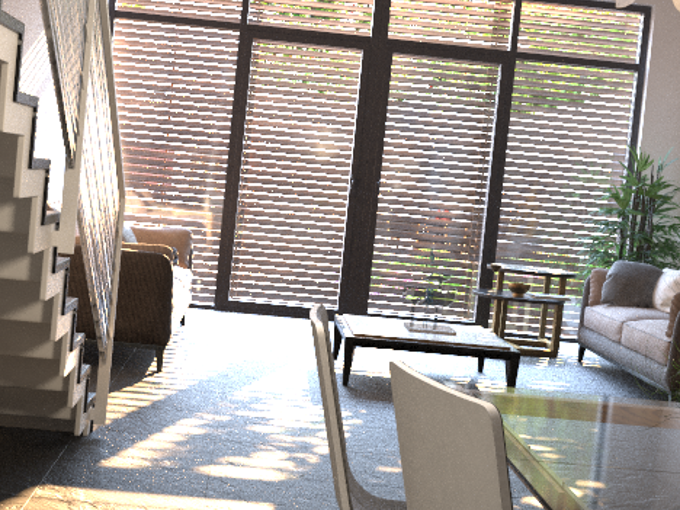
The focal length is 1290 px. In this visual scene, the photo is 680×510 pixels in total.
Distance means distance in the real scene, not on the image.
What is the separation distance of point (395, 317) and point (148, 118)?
2679 millimetres

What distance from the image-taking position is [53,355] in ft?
15.5

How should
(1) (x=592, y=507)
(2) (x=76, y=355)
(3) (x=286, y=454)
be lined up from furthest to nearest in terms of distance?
(3) (x=286, y=454)
(2) (x=76, y=355)
(1) (x=592, y=507)

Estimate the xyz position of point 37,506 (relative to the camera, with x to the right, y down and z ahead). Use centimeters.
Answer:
(-104, 86, 440)

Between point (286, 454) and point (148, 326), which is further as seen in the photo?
point (148, 326)

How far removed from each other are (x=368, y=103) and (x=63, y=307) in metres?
6.64

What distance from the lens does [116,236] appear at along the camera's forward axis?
18.0 ft

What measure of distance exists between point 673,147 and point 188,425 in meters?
5.55

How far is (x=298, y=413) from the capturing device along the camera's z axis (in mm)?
6576

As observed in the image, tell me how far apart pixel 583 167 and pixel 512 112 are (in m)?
0.78

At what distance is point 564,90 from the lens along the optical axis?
1098cm

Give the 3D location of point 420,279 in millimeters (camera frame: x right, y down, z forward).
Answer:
(688, 210, 11016)

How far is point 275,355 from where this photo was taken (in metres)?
8.56

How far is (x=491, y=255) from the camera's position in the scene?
11.0m

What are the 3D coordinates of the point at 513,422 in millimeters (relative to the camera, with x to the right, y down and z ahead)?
(387, 372, 2880)

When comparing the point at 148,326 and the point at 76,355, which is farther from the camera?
the point at 148,326

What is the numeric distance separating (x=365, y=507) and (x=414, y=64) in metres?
8.25

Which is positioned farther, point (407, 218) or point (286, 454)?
point (407, 218)

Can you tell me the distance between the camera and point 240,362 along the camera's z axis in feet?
26.5

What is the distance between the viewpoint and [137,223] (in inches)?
427

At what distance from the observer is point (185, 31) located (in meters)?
10.8

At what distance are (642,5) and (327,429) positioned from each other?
8901 millimetres

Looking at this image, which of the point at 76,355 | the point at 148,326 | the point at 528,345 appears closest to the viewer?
the point at 76,355
